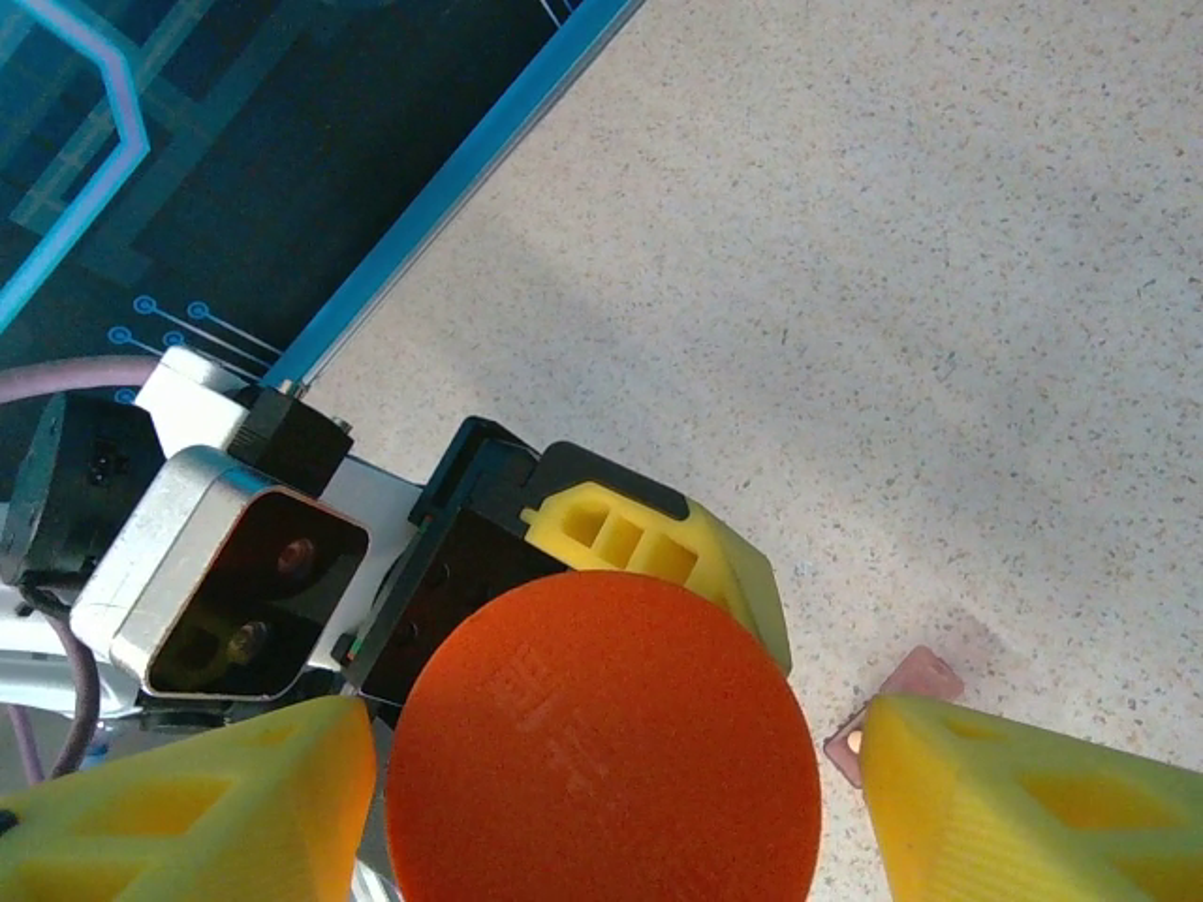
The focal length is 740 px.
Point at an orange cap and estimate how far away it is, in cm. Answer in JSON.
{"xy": [604, 741], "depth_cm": 8.2}
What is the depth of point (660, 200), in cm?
57.2
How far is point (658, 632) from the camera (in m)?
0.09
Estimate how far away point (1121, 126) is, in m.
0.43
